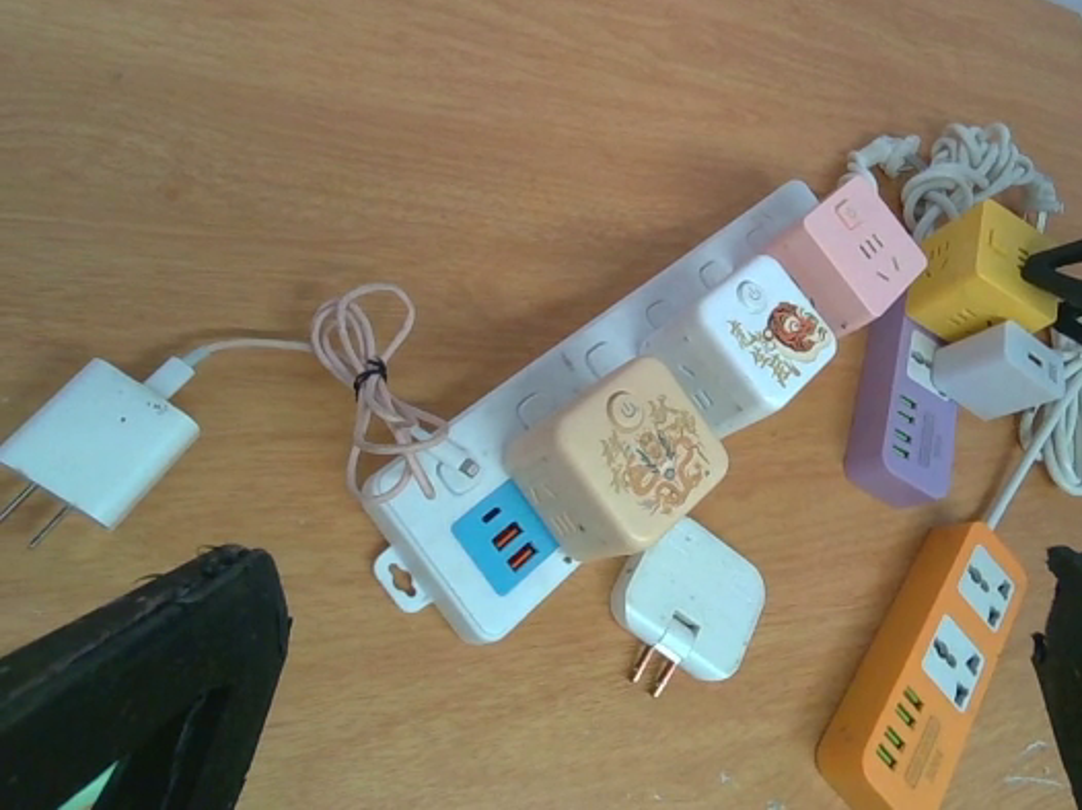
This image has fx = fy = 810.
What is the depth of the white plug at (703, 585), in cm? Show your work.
Physical span ≈ 5.9 cm
Opposite edges: (655, 655), (730, 547)
Span in pixels = sqrt((730 - 655)^2 + (655 - 547)^2) = 131 px
Distance = focal length * physical span / span in pixels = 810 * 5.9 / 131 = 36.5 cm
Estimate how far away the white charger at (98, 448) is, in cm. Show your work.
Physical span ≈ 4.3 cm
Opposite edges: (49, 399), (145, 495)
Span in pixels = sqrt((145 - 49)^2 + (495 - 399)^2) = 136 px
Distance = focal length * physical span / span in pixels = 810 * 4.3 / 136 = 25.6 cm
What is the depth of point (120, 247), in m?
0.311
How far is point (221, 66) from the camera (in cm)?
35.8
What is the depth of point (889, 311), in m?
0.487
